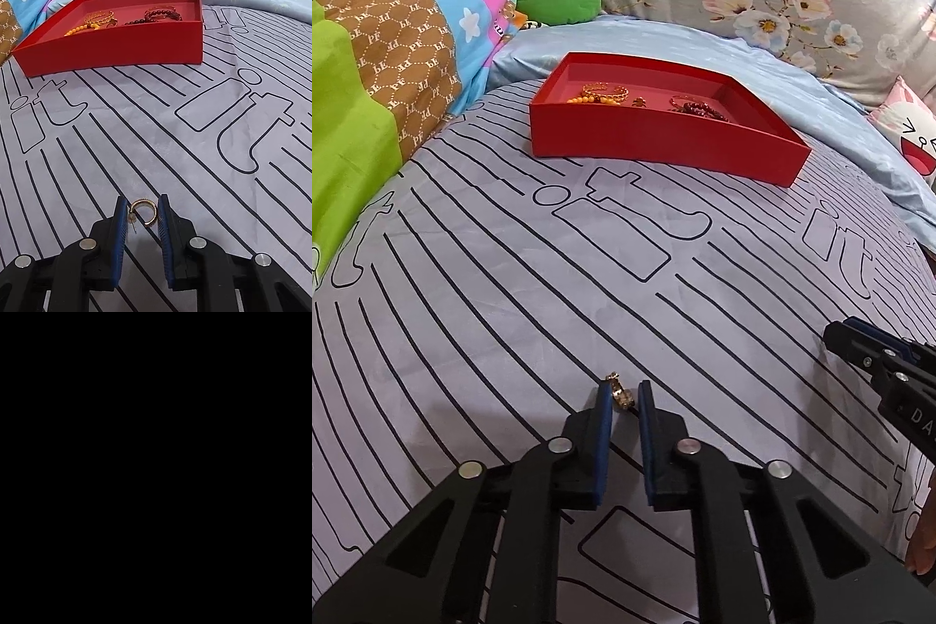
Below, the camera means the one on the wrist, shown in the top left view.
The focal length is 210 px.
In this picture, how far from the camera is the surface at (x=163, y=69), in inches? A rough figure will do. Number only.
8
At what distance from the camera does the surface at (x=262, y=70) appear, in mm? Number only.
195
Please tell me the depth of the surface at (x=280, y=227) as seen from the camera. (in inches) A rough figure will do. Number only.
4
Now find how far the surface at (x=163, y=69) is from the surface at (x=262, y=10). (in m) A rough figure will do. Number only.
0.28
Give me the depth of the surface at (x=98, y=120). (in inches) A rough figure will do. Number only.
7
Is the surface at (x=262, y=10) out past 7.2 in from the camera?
yes
